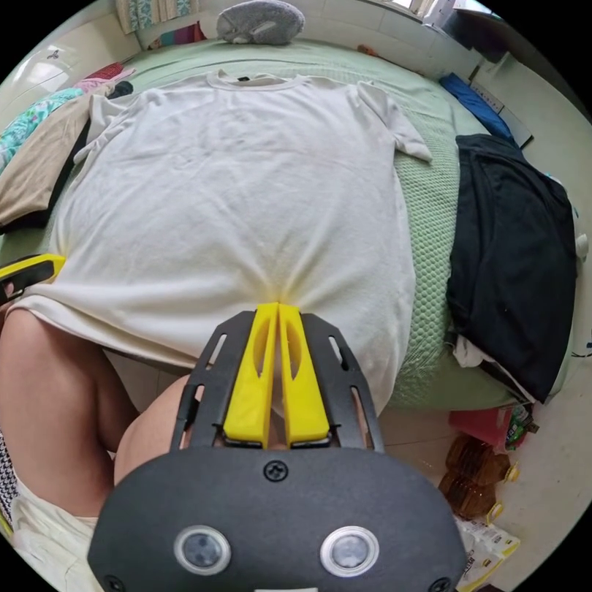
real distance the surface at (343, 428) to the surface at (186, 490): 50 mm
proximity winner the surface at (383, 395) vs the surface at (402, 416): the surface at (383, 395)
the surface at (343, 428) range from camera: 57 mm
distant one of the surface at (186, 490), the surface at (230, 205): the surface at (230, 205)
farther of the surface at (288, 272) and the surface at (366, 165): the surface at (366, 165)
